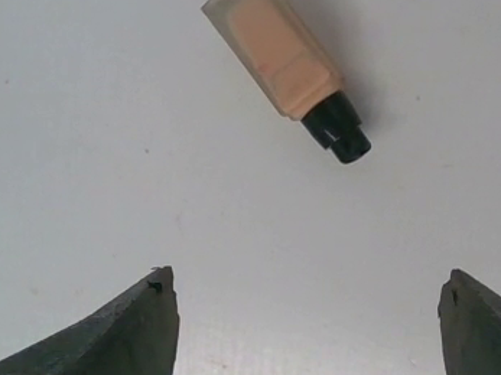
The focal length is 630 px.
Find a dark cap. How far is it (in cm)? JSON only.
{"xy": [334, 123], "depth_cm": 28.6}
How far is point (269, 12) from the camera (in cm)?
27.8
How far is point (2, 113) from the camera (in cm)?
34.9
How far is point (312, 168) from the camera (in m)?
0.316
